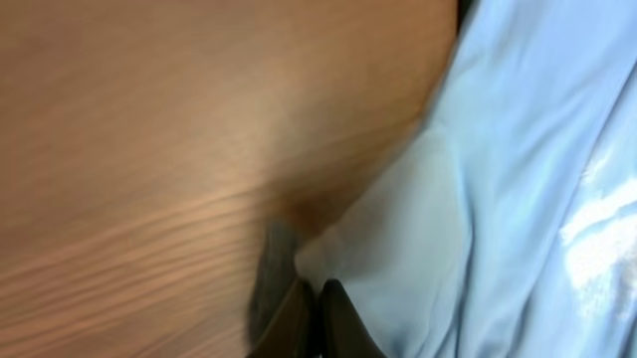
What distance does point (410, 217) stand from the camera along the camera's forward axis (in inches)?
8.22

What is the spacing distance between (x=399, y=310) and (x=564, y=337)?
0.13 m

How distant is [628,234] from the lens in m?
0.23

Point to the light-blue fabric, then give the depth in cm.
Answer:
(498,199), 21.6 cm

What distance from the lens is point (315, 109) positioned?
200 millimetres

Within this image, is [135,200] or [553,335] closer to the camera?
[135,200]

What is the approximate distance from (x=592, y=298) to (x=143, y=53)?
343 millimetres

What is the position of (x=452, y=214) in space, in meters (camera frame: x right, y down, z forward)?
(0.090, 0.024, 0.212)

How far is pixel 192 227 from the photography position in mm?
195

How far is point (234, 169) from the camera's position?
196 mm

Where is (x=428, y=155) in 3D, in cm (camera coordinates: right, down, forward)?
(7.3, -1.4, 20.7)

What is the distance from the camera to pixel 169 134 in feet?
0.63

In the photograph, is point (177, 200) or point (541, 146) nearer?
point (177, 200)

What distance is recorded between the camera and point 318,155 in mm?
202

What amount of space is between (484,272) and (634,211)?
119 mm

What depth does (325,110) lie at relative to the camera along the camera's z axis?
0.20m

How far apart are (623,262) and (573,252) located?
0.04m
